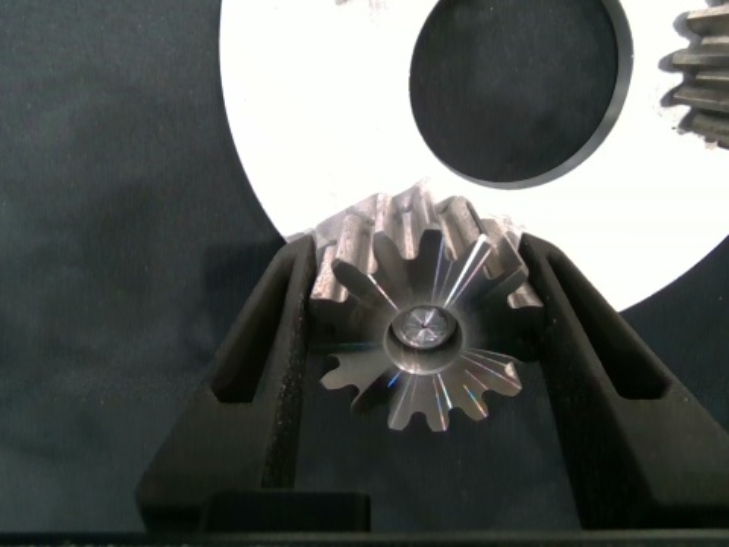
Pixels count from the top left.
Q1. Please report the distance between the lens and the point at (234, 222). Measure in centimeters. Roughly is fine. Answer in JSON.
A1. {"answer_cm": 13}

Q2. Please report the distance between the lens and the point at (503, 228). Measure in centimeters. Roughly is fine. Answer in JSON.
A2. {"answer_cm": 12}

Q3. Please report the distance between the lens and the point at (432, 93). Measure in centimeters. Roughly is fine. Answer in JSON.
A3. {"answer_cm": 12}

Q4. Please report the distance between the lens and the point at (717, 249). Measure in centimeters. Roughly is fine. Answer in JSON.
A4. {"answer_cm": 13}

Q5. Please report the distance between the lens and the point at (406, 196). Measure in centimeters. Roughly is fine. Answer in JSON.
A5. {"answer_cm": 12}

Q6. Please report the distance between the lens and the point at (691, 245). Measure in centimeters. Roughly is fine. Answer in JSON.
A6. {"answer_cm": 13}

